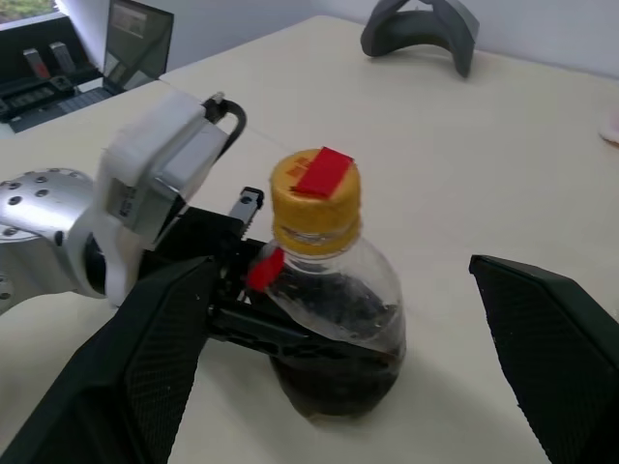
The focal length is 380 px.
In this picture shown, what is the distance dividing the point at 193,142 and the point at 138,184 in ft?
0.088

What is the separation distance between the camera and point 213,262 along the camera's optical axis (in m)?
0.100

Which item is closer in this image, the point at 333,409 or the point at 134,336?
the point at 134,336

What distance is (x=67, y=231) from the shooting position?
7.17 inches

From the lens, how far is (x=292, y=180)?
0.119m

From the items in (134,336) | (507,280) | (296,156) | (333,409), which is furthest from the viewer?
(333,409)

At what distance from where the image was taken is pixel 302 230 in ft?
0.402

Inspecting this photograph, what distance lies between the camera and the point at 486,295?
0.095 m

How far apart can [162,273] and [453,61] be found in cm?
60.9

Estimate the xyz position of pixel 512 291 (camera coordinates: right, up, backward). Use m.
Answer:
(0.046, -0.013, -0.084)

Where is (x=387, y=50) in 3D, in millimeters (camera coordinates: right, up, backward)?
(131, 288, -603)

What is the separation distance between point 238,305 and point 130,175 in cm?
7.1

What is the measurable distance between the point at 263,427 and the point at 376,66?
53.3cm

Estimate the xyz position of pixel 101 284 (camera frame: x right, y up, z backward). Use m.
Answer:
(-0.105, -0.027, -0.195)

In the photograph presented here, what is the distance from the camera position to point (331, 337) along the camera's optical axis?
15.3 centimetres

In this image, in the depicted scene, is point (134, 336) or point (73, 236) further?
point (73, 236)

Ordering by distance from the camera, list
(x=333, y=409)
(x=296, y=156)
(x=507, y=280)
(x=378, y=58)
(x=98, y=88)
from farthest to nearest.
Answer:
1. (x=98, y=88)
2. (x=378, y=58)
3. (x=333, y=409)
4. (x=296, y=156)
5. (x=507, y=280)

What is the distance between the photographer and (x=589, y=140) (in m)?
0.404

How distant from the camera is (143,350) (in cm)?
6.1

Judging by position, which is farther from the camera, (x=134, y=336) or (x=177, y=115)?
(x=177, y=115)

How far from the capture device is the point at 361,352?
6.32 inches

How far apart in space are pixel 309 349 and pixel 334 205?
7.4 cm

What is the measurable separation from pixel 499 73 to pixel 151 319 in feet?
1.967
